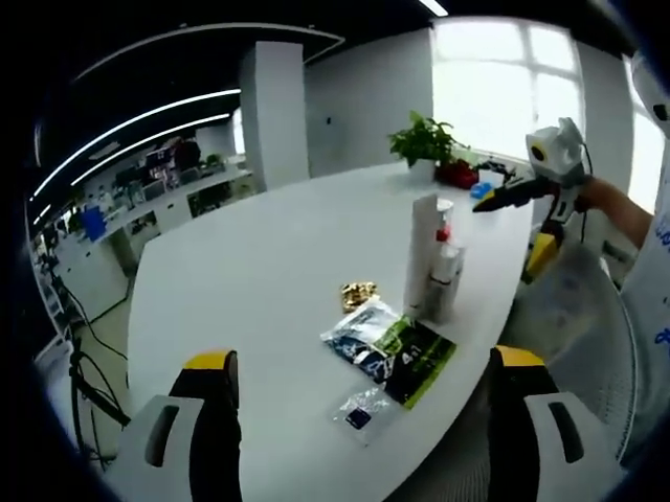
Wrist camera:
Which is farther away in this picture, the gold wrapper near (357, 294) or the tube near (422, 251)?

gold wrapper

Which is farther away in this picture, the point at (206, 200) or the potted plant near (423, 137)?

point at (206, 200)

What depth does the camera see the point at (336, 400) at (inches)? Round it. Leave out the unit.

9

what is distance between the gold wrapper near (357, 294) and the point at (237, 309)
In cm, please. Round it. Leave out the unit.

22

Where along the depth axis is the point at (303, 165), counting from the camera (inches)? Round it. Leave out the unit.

112

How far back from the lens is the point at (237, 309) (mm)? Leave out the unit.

352

